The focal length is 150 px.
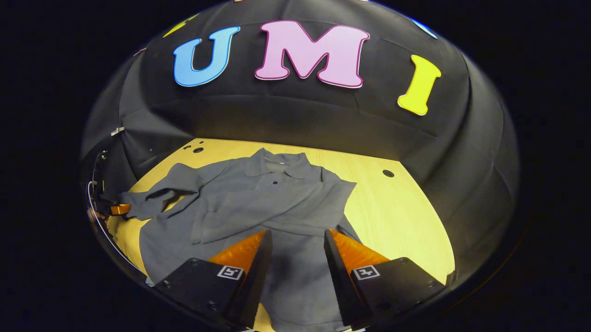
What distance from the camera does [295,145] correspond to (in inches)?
26.07

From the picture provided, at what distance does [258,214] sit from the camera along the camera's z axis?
31.6 cm

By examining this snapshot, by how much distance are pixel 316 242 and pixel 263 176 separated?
0.28 meters

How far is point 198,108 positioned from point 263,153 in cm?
40.2

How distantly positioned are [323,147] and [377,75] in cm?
42.0

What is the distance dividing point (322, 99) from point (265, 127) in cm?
26.7

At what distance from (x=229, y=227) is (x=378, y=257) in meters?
0.28

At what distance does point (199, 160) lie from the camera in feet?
1.73

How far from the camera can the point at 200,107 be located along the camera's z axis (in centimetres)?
50.6

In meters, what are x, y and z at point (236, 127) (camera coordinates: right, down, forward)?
(-0.267, -0.213, 0.604)

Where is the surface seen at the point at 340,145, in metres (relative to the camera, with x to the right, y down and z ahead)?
(0.191, -0.125, 0.627)

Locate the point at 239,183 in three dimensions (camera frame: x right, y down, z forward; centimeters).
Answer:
(-17.1, 4.7, 42.5)

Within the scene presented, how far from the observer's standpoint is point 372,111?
0.48 meters

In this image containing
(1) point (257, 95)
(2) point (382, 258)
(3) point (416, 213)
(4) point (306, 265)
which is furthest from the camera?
(1) point (257, 95)

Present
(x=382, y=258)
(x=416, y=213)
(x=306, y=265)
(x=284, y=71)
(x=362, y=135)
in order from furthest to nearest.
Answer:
(x=362, y=135) > (x=284, y=71) > (x=416, y=213) > (x=306, y=265) > (x=382, y=258)

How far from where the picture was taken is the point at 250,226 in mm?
284

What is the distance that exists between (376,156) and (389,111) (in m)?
0.26

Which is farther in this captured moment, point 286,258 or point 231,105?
point 231,105

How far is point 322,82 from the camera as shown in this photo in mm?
420

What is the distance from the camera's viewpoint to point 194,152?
0.58 meters

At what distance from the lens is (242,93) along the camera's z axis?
1.537 ft

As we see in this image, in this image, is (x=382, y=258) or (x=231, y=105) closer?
(x=382, y=258)

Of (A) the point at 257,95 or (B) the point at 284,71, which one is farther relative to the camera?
(A) the point at 257,95
